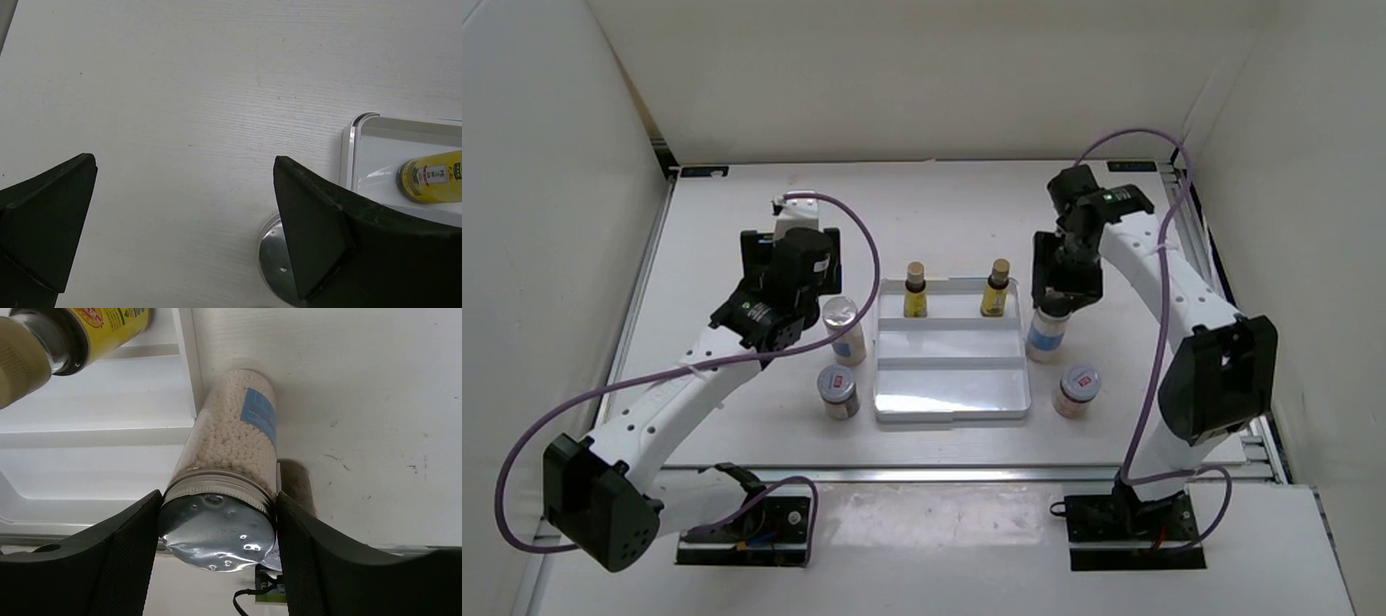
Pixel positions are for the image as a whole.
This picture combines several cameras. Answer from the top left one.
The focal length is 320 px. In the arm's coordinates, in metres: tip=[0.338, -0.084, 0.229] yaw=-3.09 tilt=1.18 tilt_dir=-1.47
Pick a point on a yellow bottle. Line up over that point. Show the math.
Yellow bottle: at (430, 176)
Where the gripper would land: (218, 197)
Offset right in the picture ≈ 0.182 m
Offset up in the picture ≈ 0.009 m
Picture right, in the arm's axes = (cos(yaw), sin(yaw)) = (cos(-3.09), sin(-3.09)) = (-0.999, -0.052)
Picture up, in the arm's axes = (-sin(yaw), cos(yaw)) = (0.052, -0.999)
Move = offset right · picture right + offset up · picture up = 0.182 · (-0.999, -0.052) + 0.009 · (0.052, -0.999) = (-0.181, -0.018) m
Goal = tip + move = (0.338, -0.084) + (-0.181, -0.018) = (0.157, -0.102) m
Distance to move = √((-0.181)² + (-0.018)²) = 0.182 m
Lined up before moving (within 0.02 m)? 0.182 ≥ 0.02, so no
